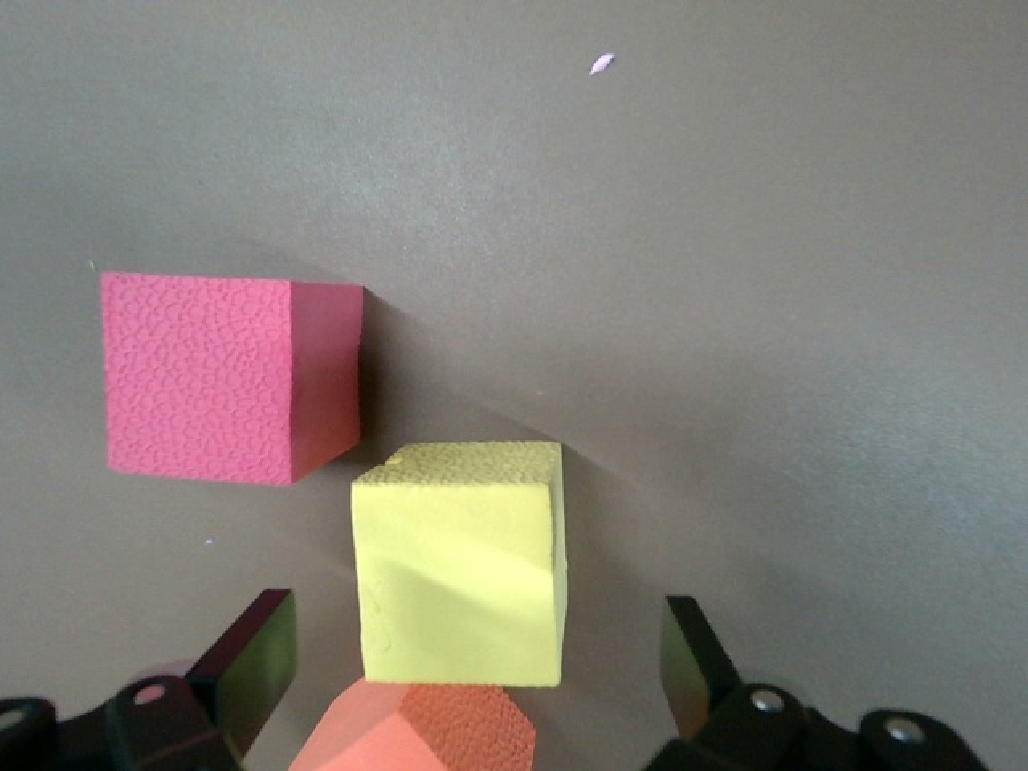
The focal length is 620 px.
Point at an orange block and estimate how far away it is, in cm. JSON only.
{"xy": [383, 726], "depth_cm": 19.3}
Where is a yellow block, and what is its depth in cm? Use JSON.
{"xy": [458, 522], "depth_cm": 17.9}
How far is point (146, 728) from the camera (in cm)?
9.6
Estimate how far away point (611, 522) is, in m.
0.234
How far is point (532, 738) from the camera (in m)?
0.245
